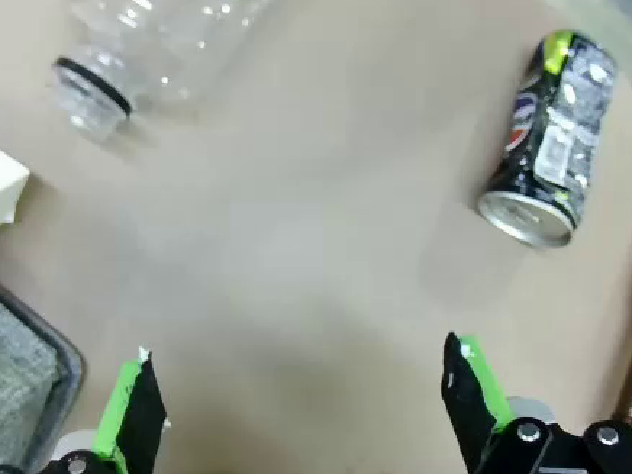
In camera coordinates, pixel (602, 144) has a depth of 30 centimetres.
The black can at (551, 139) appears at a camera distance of 24 centimetres.
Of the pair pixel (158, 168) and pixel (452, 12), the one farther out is pixel (452, 12).
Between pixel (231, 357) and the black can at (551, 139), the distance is 19 centimetres.
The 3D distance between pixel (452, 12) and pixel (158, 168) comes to 19 centimetres.
